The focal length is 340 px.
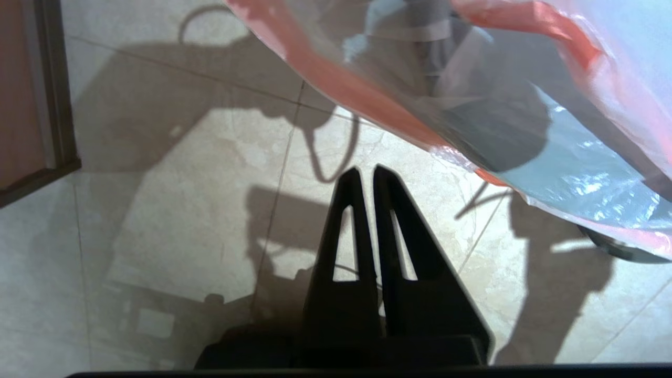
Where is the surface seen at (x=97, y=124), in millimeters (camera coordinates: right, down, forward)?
(-332, -96, 474)

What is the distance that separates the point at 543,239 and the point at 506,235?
0.054m

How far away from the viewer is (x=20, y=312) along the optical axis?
0.662 metres

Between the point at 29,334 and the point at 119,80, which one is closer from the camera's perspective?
the point at 119,80

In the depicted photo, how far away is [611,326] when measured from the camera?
0.568 meters

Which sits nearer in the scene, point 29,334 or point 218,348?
point 218,348

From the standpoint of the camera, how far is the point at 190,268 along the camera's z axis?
0.582 m

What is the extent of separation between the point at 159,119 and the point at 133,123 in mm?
39

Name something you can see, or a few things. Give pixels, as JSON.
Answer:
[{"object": "smooth new bag", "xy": [472, 90]}]

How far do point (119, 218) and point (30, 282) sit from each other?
26.0 cm

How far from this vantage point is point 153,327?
65.4 centimetres

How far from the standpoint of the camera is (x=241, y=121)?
0.456 meters

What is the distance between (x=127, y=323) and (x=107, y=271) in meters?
0.124

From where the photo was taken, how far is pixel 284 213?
518 millimetres

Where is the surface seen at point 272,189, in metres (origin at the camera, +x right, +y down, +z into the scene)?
(-0.093, -0.005, 0.500)

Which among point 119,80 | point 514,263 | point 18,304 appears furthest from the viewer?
point 18,304

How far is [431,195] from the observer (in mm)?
485

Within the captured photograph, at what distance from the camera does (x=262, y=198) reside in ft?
1.670
